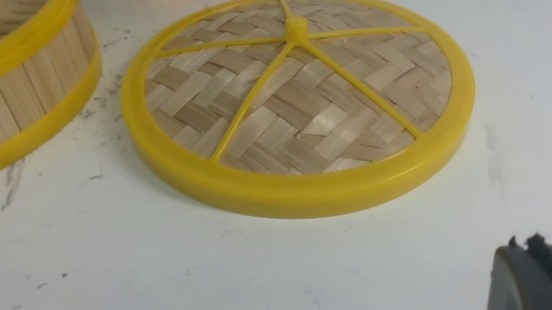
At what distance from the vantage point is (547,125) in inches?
12.73

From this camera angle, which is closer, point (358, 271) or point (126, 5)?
point (358, 271)

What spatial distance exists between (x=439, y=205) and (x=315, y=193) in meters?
0.069

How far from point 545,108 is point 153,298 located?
0.854 feet

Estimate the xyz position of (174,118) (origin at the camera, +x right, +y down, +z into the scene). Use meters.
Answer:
(-0.059, -0.021, 0.318)

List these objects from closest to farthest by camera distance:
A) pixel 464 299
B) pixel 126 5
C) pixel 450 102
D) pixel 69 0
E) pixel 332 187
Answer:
1. pixel 464 299
2. pixel 332 187
3. pixel 450 102
4. pixel 69 0
5. pixel 126 5

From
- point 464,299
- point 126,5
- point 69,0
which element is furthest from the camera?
point 126,5

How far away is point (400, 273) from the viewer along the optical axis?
25.5cm

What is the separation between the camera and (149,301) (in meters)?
0.256

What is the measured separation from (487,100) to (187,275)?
0.219 meters

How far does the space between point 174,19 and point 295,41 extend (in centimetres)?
15.7

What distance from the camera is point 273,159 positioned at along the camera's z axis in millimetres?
286

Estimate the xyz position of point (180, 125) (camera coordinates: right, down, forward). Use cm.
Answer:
(-5.4, -1.7, 31.3)

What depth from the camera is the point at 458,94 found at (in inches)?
12.49

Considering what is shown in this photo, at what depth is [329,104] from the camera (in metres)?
0.304

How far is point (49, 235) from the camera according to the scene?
29.0cm

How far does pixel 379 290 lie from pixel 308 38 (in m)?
0.167

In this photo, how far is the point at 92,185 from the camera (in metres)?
0.315

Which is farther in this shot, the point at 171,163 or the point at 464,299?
the point at 171,163

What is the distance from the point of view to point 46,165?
0.330m

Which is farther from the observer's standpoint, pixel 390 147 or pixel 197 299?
pixel 390 147

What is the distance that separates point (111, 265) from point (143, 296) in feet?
0.089

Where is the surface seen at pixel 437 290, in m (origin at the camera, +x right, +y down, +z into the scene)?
(0.075, 0.063, 0.247)
